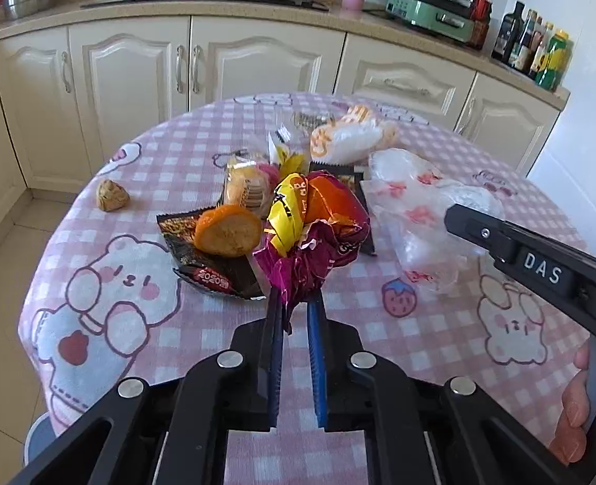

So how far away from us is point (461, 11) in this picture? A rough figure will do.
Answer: 682 millimeters
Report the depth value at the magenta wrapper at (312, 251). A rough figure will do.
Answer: 111 millimeters
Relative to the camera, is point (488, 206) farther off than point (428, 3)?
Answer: No
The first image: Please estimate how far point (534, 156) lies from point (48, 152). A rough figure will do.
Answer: 1811 millimeters
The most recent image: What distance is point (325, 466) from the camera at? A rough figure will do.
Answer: 129 millimeters
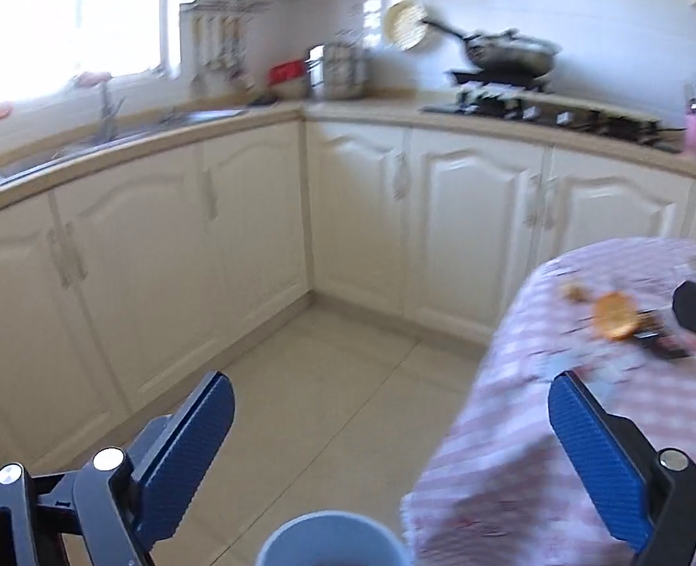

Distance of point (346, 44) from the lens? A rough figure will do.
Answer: 1421 millimeters
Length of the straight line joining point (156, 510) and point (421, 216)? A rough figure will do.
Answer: 1172 millimeters
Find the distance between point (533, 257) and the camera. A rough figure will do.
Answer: 1037 millimeters
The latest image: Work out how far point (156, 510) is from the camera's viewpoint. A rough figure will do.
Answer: 72 millimeters
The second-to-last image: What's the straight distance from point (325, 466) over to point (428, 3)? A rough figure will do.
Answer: 1057 millimeters
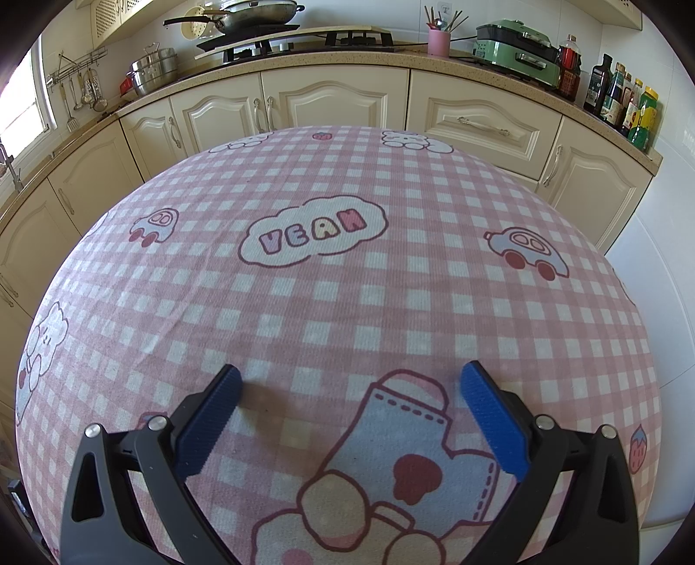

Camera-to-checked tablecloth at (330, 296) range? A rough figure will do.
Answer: 135 millimeters
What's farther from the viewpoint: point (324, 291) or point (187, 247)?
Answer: Point (187, 247)
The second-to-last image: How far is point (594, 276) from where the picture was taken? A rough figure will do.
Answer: 396 millimeters
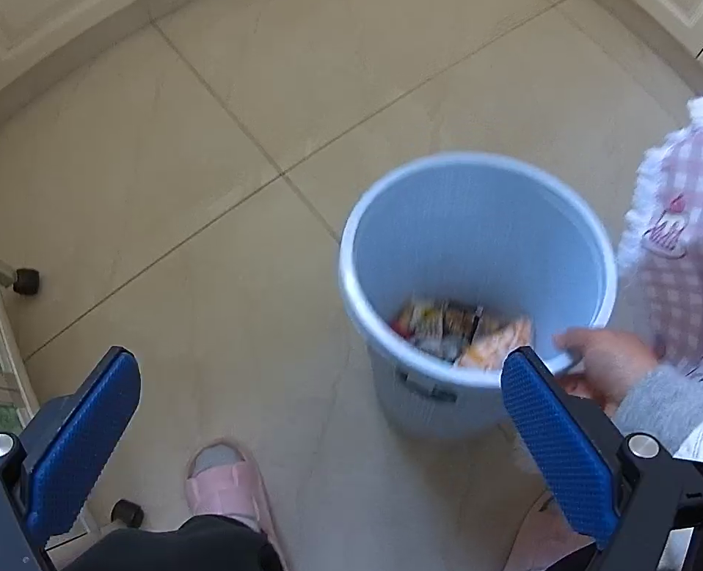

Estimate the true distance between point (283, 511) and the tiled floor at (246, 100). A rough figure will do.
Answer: 641 millimeters
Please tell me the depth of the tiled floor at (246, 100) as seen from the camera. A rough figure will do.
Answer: 704 millimeters
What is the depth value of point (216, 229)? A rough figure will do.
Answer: 640 millimeters
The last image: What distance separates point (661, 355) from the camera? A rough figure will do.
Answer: 366 millimeters
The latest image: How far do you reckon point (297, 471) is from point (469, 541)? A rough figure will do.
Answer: 260 millimeters
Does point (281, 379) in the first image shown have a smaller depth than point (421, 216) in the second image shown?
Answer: Yes
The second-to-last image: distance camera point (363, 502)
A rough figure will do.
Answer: 78 millimeters
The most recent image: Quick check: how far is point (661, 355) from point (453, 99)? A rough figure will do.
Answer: 557 millimeters
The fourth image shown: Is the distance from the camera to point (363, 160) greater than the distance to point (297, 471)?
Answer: Yes
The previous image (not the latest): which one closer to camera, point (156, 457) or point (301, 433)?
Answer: Point (156, 457)
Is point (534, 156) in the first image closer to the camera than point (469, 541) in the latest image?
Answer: No
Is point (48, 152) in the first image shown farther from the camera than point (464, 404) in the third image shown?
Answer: Yes
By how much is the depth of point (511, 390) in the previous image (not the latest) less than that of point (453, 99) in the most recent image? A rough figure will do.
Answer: 634 millimeters
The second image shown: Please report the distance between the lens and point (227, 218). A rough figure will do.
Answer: 1155 millimeters
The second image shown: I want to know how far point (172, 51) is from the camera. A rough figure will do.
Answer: 1344 millimeters
